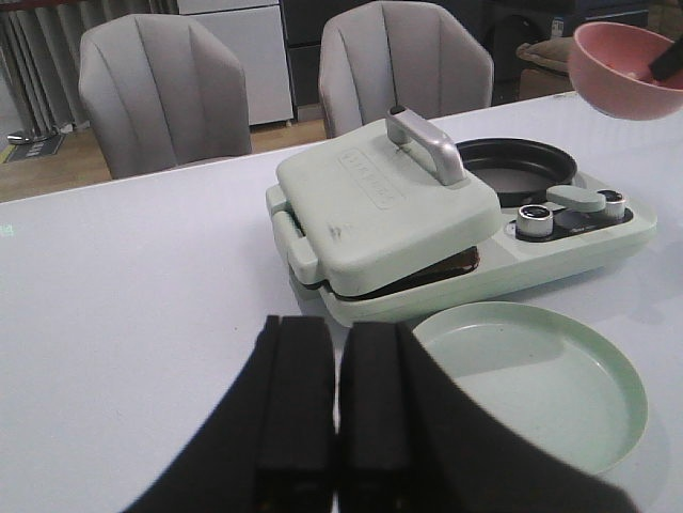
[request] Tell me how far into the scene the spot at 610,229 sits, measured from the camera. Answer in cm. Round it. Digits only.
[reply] 51
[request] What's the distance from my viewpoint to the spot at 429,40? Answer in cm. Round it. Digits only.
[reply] 144
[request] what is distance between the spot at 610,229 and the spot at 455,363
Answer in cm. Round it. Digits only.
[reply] 21
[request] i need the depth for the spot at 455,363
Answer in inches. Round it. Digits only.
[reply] 18
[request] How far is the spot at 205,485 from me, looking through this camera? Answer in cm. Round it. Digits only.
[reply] 6
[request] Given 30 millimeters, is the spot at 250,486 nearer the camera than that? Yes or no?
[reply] no
